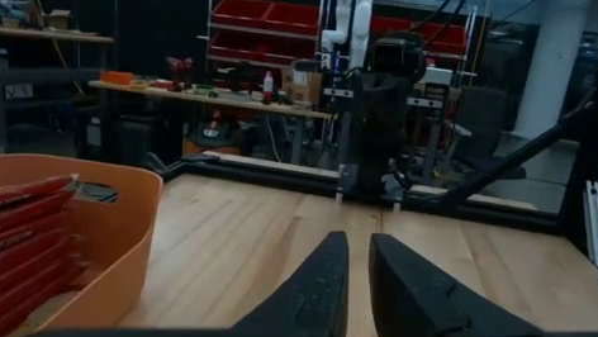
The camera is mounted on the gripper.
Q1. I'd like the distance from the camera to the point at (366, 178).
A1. 76.0 centimetres

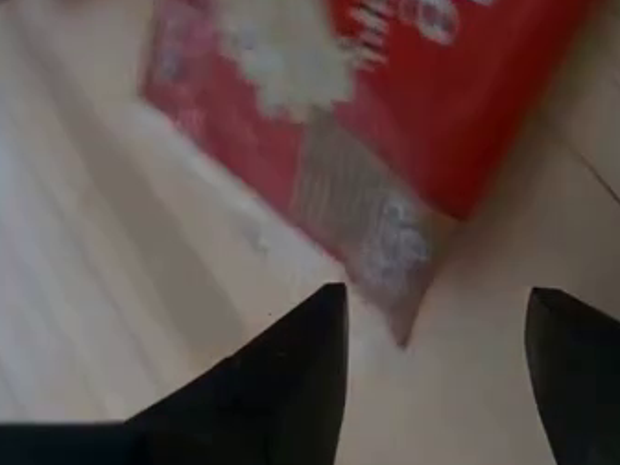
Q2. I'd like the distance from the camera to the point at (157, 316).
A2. 18.8 centimetres

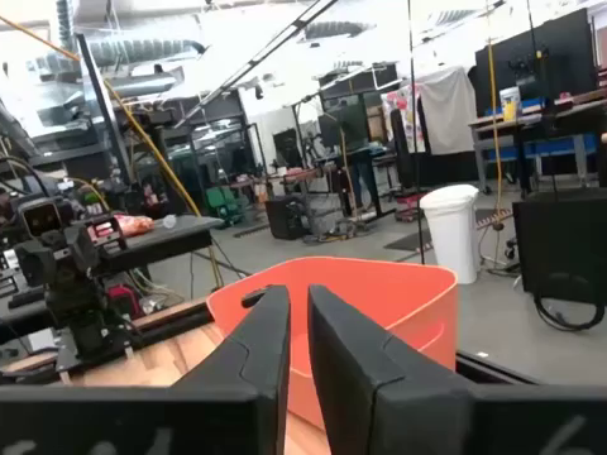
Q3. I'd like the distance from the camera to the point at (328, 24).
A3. 513.6 centimetres

